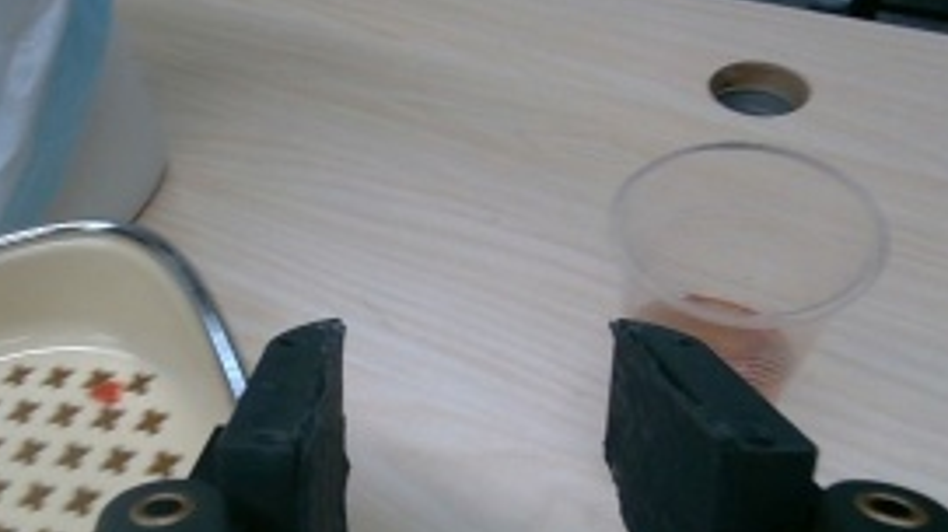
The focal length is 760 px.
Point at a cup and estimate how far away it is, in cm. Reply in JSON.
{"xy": [750, 232], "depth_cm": 24.4}
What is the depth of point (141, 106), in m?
0.375
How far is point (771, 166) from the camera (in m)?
0.225
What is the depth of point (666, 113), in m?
0.389
